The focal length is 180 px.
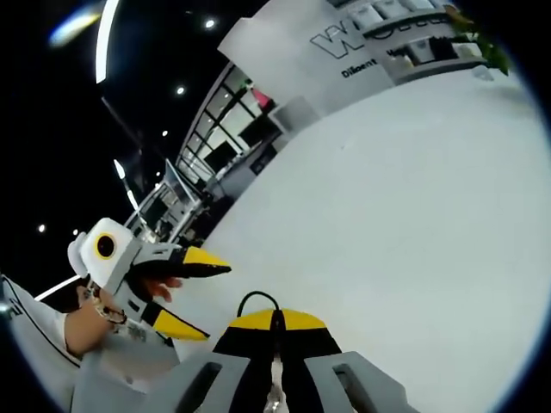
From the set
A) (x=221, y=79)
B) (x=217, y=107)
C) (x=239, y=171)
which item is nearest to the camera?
(x=239, y=171)

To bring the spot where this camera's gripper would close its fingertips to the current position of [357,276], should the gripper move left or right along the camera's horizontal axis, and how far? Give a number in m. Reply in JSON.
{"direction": "right", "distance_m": 0.077}

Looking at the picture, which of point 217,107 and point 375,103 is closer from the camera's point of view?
point 375,103

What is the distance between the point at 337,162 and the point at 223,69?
340.1 cm

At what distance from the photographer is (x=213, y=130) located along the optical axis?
12.590 feet

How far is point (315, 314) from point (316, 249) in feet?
0.306

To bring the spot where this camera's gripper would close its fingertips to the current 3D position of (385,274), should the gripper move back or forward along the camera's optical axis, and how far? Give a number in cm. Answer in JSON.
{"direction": "forward", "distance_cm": 2.0}

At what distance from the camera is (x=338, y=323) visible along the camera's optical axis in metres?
0.142

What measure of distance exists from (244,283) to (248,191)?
1.695ft

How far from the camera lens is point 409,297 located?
11.2cm

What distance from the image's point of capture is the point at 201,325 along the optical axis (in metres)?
0.271

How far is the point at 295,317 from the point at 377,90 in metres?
1.196

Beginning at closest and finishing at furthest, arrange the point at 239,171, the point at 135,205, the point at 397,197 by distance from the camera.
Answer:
1. the point at 397,197
2. the point at 239,171
3. the point at 135,205

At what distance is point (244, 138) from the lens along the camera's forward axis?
344.2cm

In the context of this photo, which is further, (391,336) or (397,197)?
(397,197)

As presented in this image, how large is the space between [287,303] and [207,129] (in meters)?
4.700

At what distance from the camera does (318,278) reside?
0.199m

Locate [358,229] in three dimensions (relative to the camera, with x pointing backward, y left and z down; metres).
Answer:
(-0.210, -0.100, 0.012)

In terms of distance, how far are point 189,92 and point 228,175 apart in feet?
7.840

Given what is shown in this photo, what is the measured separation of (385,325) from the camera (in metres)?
0.111

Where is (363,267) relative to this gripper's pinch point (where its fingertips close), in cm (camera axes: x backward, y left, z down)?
(-4.3, -8.5, -1.3)

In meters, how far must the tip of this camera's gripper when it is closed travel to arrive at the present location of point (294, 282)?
0.096

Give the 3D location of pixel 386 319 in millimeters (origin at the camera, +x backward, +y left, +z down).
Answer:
(-114, -89, 82)

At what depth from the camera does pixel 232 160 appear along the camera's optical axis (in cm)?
280.8

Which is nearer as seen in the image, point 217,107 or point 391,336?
point 391,336

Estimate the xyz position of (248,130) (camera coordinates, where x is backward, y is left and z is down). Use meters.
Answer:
(-3.264, 0.581, -1.778)

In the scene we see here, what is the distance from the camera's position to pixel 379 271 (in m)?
0.152
